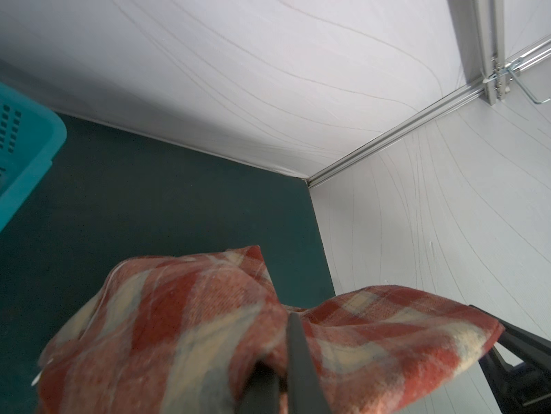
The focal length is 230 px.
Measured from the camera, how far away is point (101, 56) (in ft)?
1.05

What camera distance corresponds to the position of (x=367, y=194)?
75.1 centimetres

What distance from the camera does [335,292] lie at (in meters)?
0.77

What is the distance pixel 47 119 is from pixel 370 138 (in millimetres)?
699

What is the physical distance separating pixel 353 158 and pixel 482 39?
0.39 metres

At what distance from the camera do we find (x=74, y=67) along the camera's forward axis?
0.33 m

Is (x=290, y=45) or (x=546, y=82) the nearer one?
(x=290, y=45)

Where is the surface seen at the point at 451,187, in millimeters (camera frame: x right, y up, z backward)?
(476, 50, -610)

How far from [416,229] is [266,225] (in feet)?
1.40

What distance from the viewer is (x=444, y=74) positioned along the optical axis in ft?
1.67

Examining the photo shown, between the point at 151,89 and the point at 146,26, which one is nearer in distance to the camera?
the point at 146,26

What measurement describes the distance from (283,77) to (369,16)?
6.29 inches

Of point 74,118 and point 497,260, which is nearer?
point 74,118

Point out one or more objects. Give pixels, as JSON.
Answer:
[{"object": "skirt", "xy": [167, 323]}]

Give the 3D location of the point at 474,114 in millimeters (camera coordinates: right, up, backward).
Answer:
(533, 232, -599)

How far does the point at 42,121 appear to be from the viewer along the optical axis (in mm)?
292

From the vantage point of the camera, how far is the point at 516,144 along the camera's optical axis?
53.8cm

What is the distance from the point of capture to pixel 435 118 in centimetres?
63.1
